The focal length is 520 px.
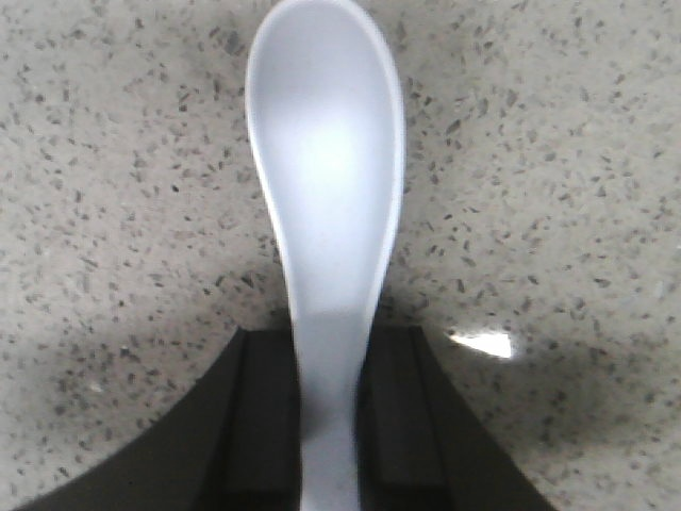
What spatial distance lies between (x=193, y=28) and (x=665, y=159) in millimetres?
122

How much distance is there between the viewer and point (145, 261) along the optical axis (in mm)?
134

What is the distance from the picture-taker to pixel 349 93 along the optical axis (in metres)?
0.106

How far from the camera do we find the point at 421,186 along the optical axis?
133 mm

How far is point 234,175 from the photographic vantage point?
133 mm

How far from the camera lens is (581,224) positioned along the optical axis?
0.132 metres

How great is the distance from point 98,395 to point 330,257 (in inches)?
2.90

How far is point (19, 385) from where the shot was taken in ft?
0.448

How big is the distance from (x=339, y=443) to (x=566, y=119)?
95 millimetres

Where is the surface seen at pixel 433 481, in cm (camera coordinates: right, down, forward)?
(1.4, 3.1, 6.8)

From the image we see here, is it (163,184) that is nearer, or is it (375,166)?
(375,166)

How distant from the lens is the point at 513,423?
0.436 feet

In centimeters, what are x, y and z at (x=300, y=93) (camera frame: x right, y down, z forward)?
(-0.5, -2.9, 10.9)

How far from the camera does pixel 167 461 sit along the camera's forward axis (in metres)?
0.067

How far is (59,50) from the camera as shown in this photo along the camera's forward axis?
0.135 m

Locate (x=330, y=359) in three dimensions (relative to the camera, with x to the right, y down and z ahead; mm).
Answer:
(1, 25, 107)

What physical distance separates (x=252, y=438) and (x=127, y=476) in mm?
19

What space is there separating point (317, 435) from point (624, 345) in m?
0.081

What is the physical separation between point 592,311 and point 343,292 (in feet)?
0.222

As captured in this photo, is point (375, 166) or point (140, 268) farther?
point (140, 268)

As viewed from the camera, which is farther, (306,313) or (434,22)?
(434,22)
